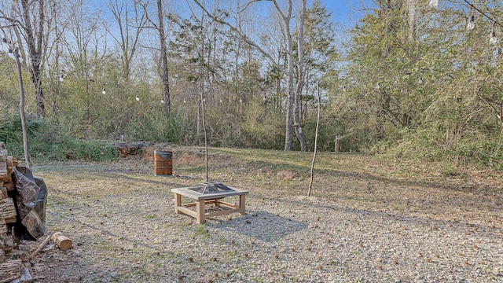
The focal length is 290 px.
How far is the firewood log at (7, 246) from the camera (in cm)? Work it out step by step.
Opposite edges: (6, 235), (6, 255)
Physical size ≈ 16.6 cm
Apparent size = 255 − 235 = 20 px
Depth = focal length × physical size / apparent size = 290 × 16.6 / 20 = 240.7 cm
